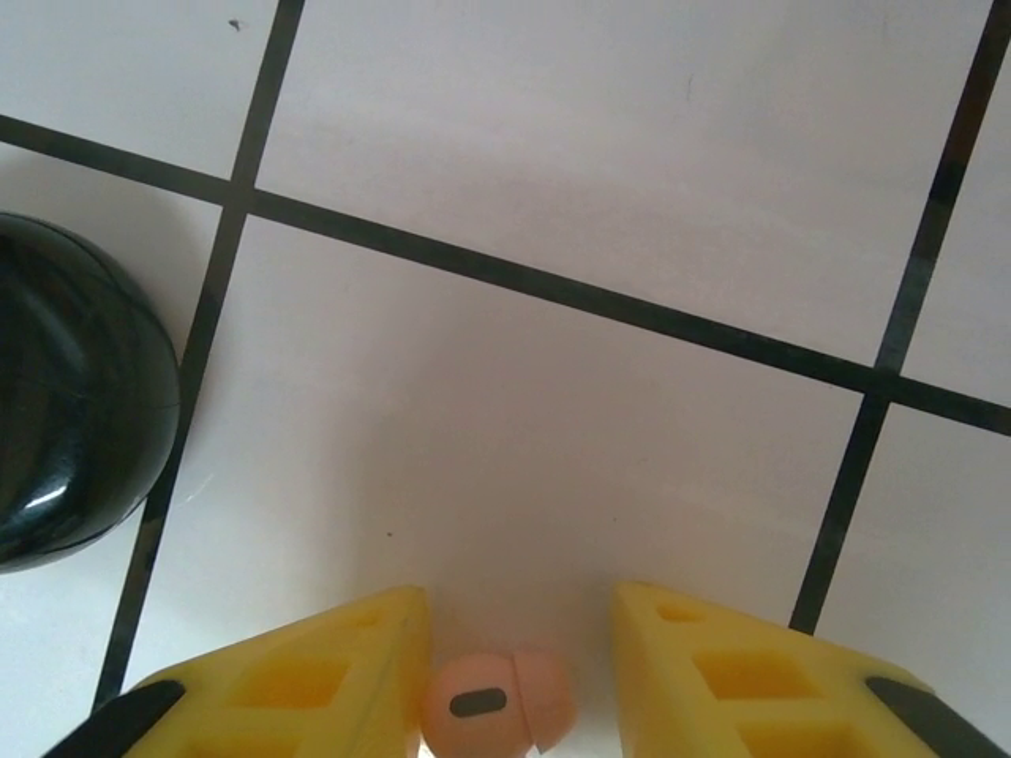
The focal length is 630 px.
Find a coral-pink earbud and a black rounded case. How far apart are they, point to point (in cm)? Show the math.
Coral-pink earbud: pixel (495, 703), depth ~ 8.4 cm
Black rounded case: pixel (63, 411), depth ~ 8.0 cm
Difference in the image plane ~ 6.8 cm
Depth difference = 8.4 - 8.0 = 0.4 cm
Total distance = sqrt(difference in the image plane**2 + depth difference**2) = sqrt(6.8**2 + 0.4**2) = 6.8 cm
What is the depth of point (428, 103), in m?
0.092
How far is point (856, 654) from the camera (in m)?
0.067
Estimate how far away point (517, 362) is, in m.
0.093
